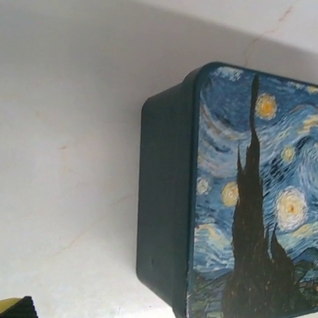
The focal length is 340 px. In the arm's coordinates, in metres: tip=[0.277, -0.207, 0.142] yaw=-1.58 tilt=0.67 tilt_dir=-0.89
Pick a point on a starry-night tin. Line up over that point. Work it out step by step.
Starry-night tin: at (282, 198)
Going straight down, the gripper lands at: (92, 242)
Error right in the image: about 0.078 m
Error up in the image: about 0.027 m
Image right, in the arm's axes = (cos(yaw), sin(yaw)) = (cos(-1.58), sin(-1.58)) = (-0.009, -1.000)
Image up, in the arm's axes = (-sin(yaw), cos(yaw)) = (1.000, -0.009)
Move = error right * image right + error up * image up = 0.078 * (-0.009, -1.000) + 0.027 * (1.000, -0.009) = (0.026, -0.078) m
Goal = tip + move = (0.277, -0.207) + (0.026, -0.078) = (0.303, -0.285) m
Distance to move = sqrt(0.026^2 + (-0.078)^2) = 0.082 m
Already lined up (within 0.02 m)? 0.082 >= 0.02, so no
